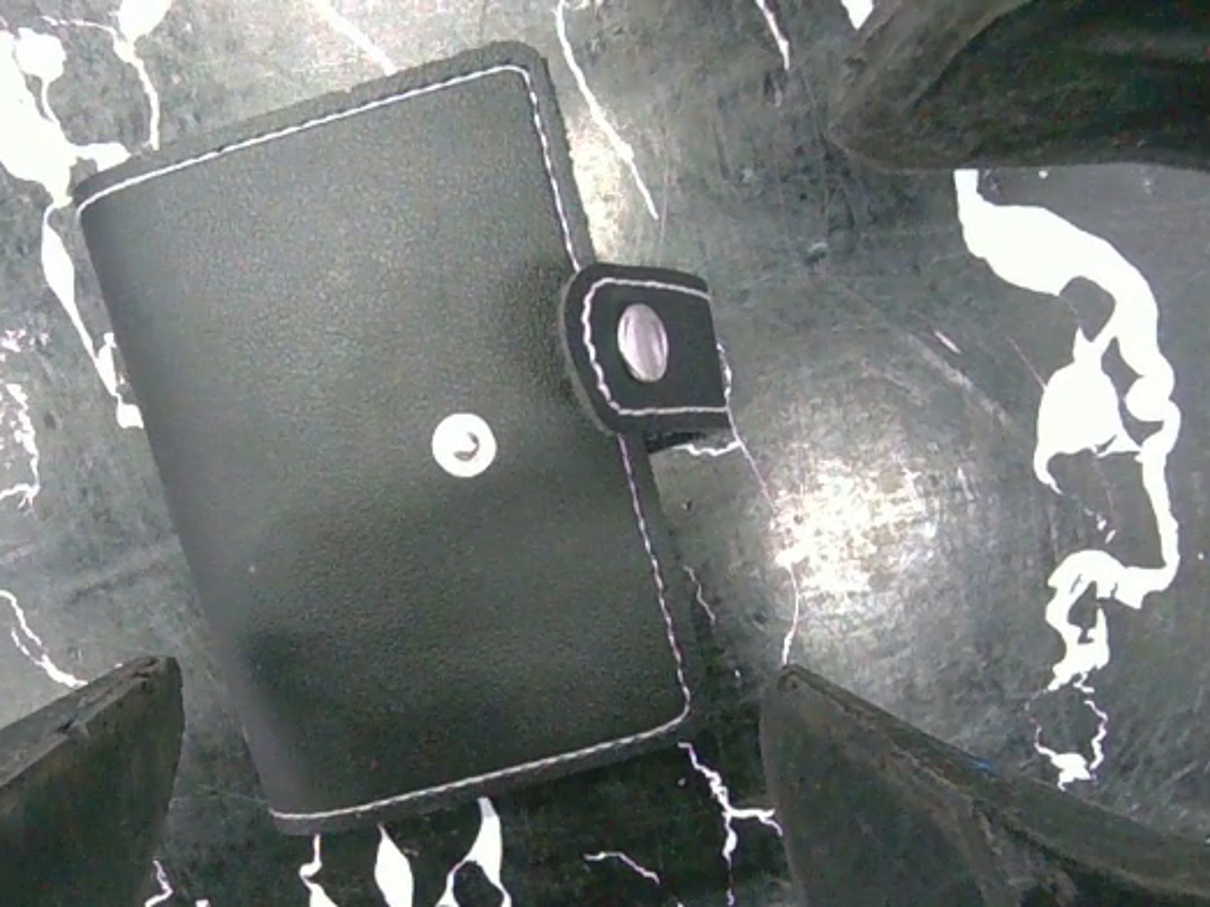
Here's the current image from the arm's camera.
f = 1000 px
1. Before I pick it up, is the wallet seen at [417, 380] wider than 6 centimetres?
Yep.
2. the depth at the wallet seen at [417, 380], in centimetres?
14.3
